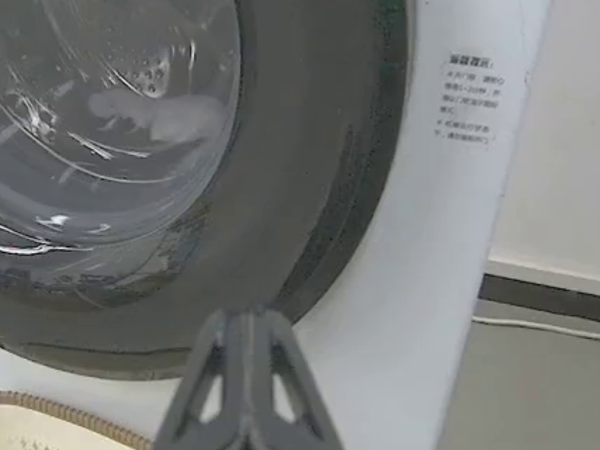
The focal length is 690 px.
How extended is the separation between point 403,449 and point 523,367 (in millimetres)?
469

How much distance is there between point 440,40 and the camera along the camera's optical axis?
14.84 inches

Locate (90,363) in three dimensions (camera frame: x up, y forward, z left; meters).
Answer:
(-0.105, 0.505, 0.159)

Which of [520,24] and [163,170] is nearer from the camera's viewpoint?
[520,24]

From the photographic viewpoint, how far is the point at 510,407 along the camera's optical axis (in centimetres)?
85.9

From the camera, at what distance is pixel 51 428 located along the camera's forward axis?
598 millimetres

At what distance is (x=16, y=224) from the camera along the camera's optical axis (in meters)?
0.524

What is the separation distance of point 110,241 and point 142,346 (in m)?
0.084

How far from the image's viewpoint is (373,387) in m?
0.495

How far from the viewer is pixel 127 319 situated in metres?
0.478

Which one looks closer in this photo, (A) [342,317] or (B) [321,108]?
(B) [321,108]

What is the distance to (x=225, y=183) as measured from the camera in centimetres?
42.2

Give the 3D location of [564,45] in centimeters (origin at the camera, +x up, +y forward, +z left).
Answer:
(21.2, 88.2, -31.5)

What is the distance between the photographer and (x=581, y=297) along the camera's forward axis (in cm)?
100.5

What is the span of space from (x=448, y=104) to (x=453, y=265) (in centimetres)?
10.0

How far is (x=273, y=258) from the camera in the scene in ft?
1.371

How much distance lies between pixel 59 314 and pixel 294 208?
0.211m

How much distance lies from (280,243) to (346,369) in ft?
0.429

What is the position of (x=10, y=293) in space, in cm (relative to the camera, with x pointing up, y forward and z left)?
(-5.1, 49.9, 21.7)

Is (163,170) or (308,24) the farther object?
(163,170)

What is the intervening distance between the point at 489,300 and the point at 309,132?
2.428 feet
